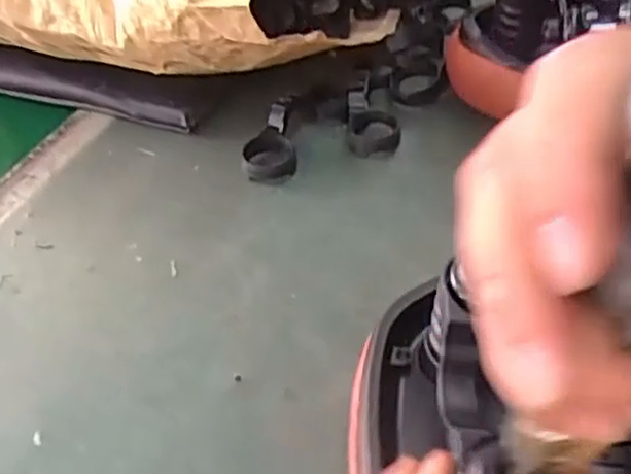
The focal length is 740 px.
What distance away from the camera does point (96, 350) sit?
439 millimetres

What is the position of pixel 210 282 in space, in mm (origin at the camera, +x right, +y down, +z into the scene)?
(-67, 29, 471)

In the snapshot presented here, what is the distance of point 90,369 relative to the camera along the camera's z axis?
429 mm

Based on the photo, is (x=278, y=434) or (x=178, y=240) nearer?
(x=278, y=434)

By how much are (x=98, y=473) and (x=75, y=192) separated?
0.232 meters

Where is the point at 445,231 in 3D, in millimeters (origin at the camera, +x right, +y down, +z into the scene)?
(90, -4, 510)

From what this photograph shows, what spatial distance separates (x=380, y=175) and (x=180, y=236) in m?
0.153

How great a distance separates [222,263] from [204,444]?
0.433ft

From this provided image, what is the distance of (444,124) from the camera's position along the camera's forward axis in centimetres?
57.5

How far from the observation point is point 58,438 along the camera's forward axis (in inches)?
15.61

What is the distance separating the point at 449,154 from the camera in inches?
21.69

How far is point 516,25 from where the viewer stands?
54.8cm

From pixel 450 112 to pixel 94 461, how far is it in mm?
368

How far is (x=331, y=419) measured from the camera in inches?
15.64

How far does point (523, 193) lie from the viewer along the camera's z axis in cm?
14.9

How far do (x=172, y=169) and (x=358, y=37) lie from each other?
236 mm

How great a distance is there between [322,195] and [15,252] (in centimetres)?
21.5

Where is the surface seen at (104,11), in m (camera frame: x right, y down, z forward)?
(-0.142, -0.152, 0.495)

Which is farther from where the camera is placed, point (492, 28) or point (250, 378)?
point (492, 28)

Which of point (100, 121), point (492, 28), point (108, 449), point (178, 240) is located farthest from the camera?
point (100, 121)

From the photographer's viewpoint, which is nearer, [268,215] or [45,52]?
[268,215]

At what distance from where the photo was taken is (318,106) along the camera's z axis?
1.940 ft

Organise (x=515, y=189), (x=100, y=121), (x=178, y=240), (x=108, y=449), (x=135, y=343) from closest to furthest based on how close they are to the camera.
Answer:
(x=515, y=189) → (x=108, y=449) → (x=135, y=343) → (x=178, y=240) → (x=100, y=121)
